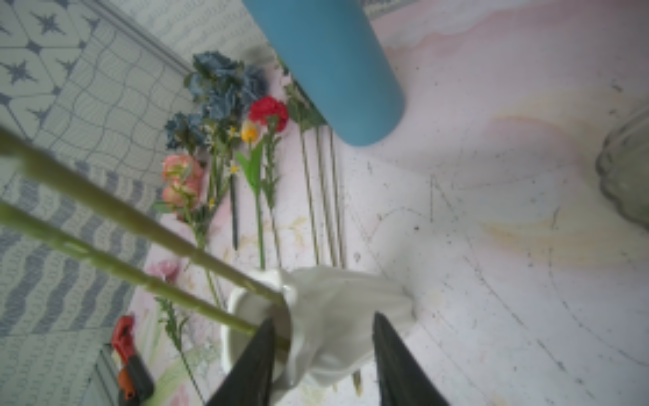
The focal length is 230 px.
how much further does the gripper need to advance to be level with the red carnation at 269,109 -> approximately 35.1 cm
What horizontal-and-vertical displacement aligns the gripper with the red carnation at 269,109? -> left 9.3 cm / up 4.2 cm
